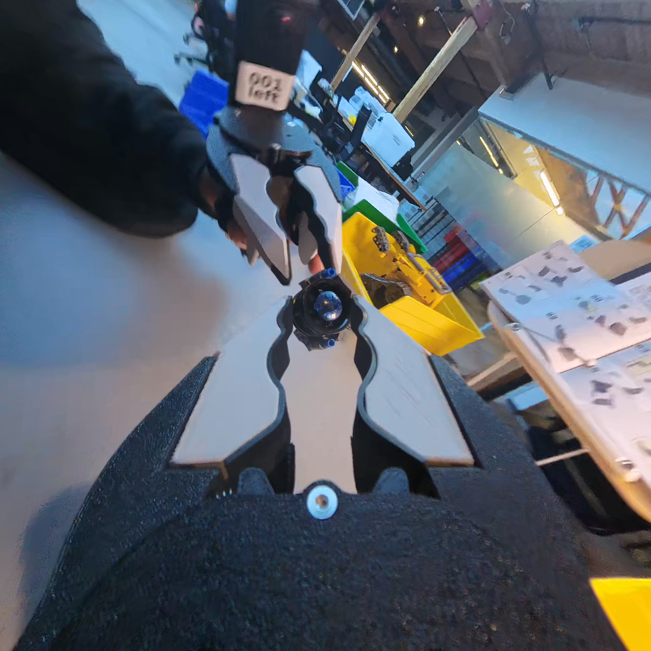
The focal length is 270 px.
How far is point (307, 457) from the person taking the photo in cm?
23.8

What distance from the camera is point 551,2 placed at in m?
3.499

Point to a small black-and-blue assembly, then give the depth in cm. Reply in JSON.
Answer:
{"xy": [322, 312], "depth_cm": 14.5}

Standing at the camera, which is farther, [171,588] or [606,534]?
[606,534]

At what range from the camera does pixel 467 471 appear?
61 mm

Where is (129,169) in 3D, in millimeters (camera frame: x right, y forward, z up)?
(-186, 260, 149)

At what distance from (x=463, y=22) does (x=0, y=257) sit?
6.587 m

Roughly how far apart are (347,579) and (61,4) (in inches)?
15.66

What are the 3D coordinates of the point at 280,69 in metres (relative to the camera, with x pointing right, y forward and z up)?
(-0.031, 0.191, 0.180)

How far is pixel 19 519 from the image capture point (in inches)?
4.80

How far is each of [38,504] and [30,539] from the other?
0.014m

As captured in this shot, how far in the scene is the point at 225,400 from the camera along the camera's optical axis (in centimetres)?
7.7

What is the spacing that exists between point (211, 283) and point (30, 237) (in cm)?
13.3

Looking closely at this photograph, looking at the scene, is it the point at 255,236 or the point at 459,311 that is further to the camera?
the point at 459,311

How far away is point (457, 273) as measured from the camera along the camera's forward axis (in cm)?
478.5

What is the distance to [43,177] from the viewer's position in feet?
0.764

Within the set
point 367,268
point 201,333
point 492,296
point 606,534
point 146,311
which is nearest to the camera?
point 146,311

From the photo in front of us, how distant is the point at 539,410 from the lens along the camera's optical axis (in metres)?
3.328
